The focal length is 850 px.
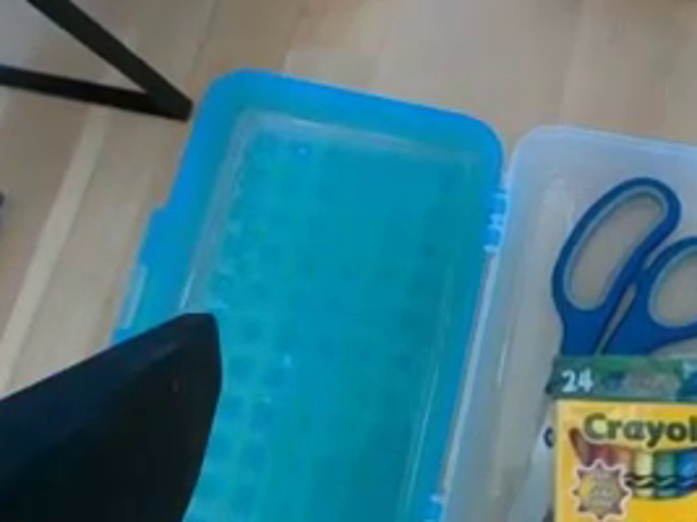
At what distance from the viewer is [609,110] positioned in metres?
0.381

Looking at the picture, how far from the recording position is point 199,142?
0.380m

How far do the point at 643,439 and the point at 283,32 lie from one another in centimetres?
26.5

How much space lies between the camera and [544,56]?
397mm

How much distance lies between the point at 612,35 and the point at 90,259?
0.274 m

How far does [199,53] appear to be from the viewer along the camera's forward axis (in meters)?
0.442

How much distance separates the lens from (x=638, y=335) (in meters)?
0.341

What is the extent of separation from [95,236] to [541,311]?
0.716 feet

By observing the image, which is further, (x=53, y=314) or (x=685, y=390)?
(x=53, y=314)

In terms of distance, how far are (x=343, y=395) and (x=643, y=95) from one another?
19.4 cm

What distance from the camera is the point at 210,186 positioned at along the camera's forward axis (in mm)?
387

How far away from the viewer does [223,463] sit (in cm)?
37.3

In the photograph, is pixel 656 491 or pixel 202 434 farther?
pixel 656 491

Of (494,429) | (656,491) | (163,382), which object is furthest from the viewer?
(494,429)

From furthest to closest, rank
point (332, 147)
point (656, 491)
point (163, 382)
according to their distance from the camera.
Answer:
point (332, 147), point (656, 491), point (163, 382)

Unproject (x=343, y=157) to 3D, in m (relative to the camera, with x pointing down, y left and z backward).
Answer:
(-0.048, 0.001, -0.392)

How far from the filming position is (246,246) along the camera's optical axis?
1.284 feet

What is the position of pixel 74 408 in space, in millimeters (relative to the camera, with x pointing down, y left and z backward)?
(14, 26, -84)

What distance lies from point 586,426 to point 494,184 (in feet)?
0.374

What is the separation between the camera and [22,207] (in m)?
0.440

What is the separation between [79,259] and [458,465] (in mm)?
208

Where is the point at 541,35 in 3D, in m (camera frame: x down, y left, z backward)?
(-0.110, -0.094, -0.400)

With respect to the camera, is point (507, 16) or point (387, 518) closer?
point (387, 518)
